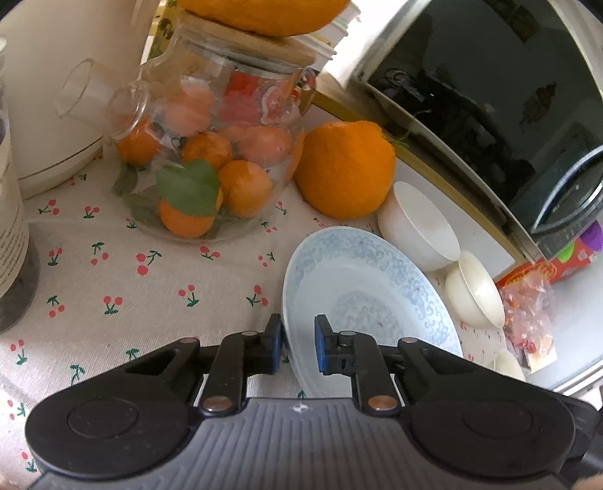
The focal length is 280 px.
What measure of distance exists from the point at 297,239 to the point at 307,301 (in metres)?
0.059

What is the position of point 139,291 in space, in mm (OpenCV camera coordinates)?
(-84, 19, 129)

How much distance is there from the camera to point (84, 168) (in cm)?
14.7

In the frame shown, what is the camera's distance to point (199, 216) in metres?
0.146

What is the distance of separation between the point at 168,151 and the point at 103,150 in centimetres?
7.9

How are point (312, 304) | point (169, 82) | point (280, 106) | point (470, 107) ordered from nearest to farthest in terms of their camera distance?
point (169, 82), point (280, 106), point (312, 304), point (470, 107)

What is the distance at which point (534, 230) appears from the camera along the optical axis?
30.2 centimetres

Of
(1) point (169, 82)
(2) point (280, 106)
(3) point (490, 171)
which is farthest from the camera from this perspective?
(3) point (490, 171)

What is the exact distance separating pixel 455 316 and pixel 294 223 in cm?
22.0

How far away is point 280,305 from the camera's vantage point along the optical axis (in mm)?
172

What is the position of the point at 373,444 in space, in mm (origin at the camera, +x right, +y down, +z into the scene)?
(15, 38, 46)

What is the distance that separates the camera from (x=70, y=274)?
0.111 m

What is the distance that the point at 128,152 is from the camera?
135 mm

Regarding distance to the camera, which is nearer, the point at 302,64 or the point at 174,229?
the point at 302,64

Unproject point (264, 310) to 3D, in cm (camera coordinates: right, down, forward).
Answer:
(-2.1, 3.2, 16.4)

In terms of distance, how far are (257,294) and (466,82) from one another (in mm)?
262

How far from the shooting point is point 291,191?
24.7 cm

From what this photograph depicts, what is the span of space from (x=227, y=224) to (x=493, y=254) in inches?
17.37

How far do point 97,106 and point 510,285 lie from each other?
769mm

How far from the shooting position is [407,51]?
180 mm

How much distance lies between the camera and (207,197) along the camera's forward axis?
14.3cm

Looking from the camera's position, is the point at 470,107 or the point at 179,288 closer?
the point at 179,288

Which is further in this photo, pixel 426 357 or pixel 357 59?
pixel 357 59
